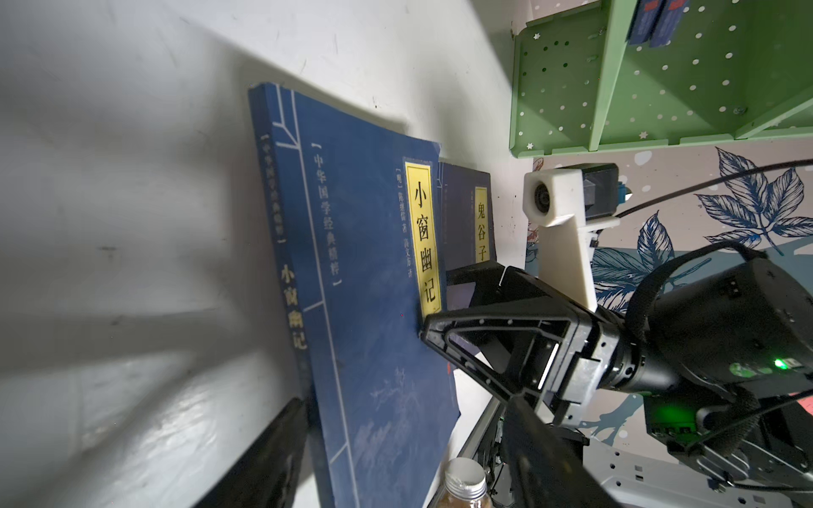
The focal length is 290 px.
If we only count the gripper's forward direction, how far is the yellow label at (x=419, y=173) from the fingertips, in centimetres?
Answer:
11.4 centimetres
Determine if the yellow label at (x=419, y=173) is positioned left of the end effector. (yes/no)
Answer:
No
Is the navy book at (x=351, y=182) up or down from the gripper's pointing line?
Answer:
Up
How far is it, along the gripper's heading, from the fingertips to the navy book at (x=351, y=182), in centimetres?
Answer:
5.6 centimetres
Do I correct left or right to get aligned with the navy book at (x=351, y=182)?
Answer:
Left
